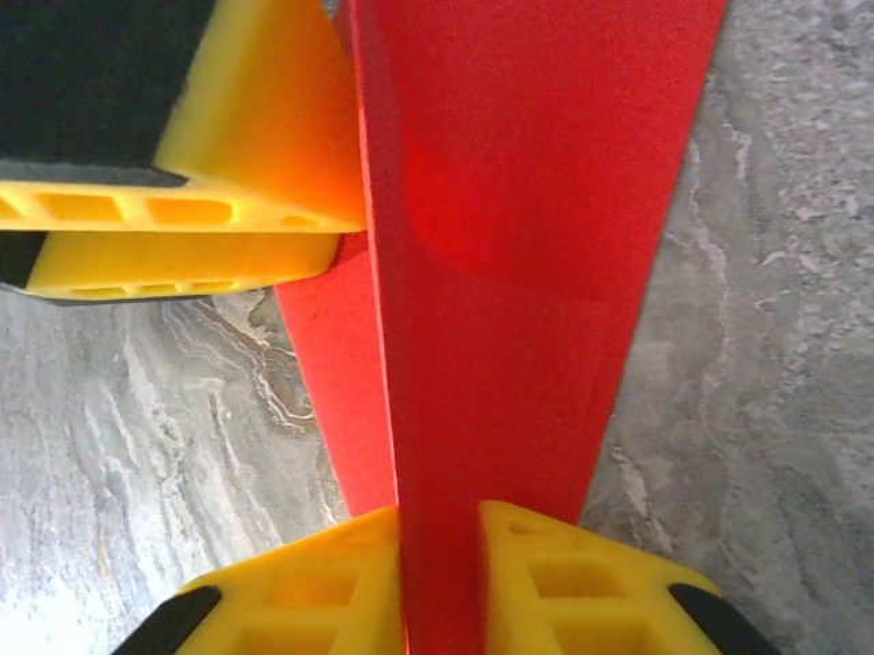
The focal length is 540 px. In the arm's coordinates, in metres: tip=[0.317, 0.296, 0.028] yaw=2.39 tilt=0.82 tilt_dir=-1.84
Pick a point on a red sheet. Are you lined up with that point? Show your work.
Red sheet: pixel (533, 205)
Going straight down, the gripper lands at: (444, 529)
Offset right in the image ≈ 0.020 m
Offset up in the image ≈ 0.058 m
Image right, in the arm's axes = (cos(yaw), sin(yaw)) = (cos(2.39), sin(2.39)) = (-0.731, 0.683)
Image up, in the arm's axes = (-sin(yaw), cos(yaw)) = (-0.683, -0.731)
Move = offset right × image right + offset up × image up = 0.020 × (-0.731, 0.683) + 0.058 × (-0.683, -0.731) = (-0.054, -0.029) m
Goal = tip + move = (0.317, 0.296) + (-0.054, -0.029) = (0.263, 0.267) m
Length of the move = √((-0.054)² + (-0.029)²) = 0.061 m
Lined up (within 0.02 m)? 0.061 ≥ 0.02, so no
